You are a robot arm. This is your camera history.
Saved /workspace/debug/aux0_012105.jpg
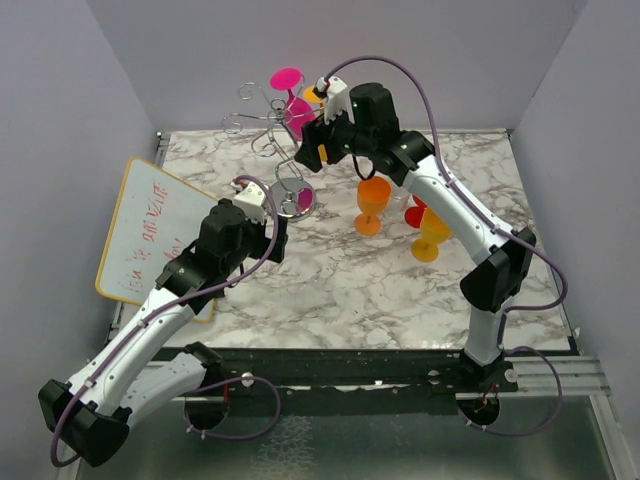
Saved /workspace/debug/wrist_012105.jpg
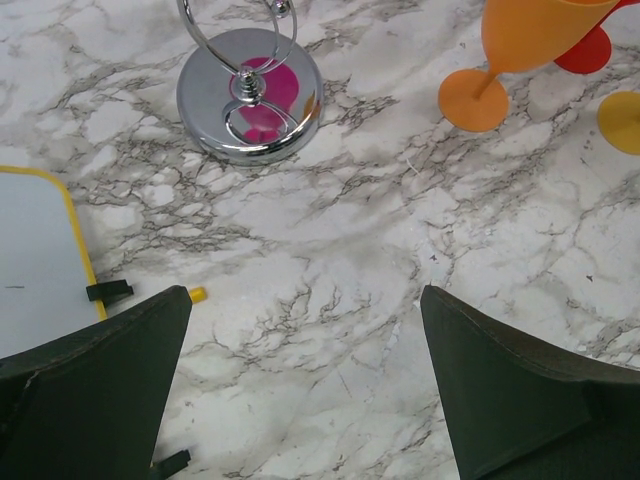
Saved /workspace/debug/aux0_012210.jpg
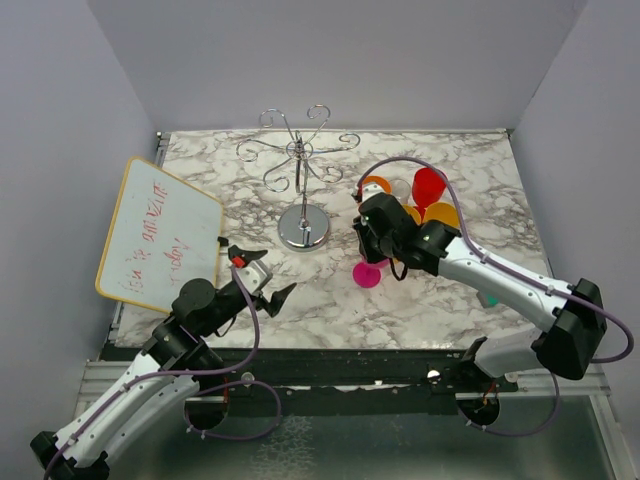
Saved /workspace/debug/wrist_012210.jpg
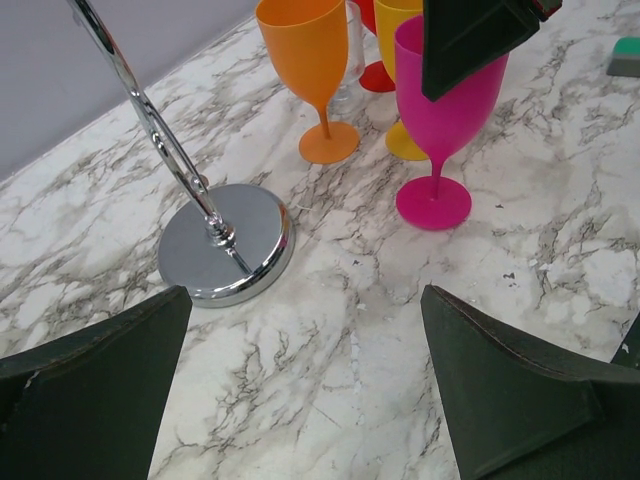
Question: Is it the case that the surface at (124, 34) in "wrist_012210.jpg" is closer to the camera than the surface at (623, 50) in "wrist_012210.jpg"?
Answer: nope

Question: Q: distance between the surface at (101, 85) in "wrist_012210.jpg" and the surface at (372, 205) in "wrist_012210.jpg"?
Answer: roughly 49.2 cm

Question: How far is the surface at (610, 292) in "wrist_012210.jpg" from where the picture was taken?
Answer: roughly 32.1 cm

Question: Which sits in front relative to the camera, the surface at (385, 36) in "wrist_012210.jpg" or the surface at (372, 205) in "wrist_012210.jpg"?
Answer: the surface at (385, 36) in "wrist_012210.jpg"

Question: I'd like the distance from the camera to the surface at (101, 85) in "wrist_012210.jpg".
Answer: roughly 60.9 cm

